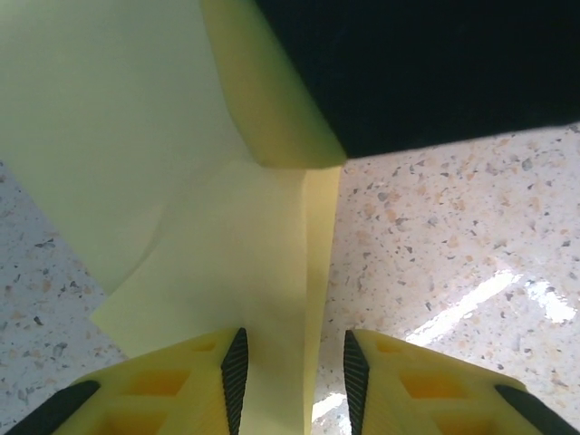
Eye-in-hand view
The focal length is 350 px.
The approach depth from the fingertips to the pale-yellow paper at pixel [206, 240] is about 30 mm.
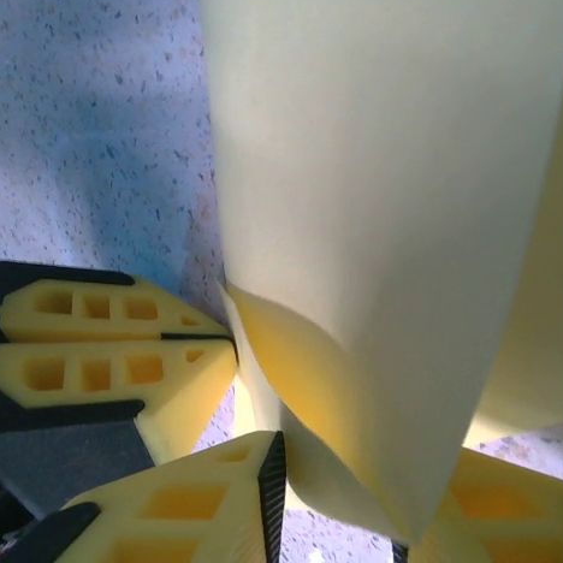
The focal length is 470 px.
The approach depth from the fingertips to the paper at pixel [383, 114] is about 13 mm.
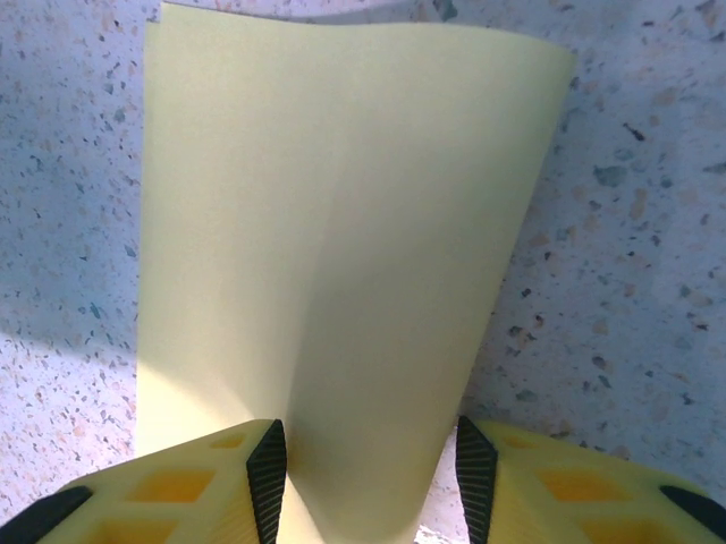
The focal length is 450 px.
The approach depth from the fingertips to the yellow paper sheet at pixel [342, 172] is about 22 mm.
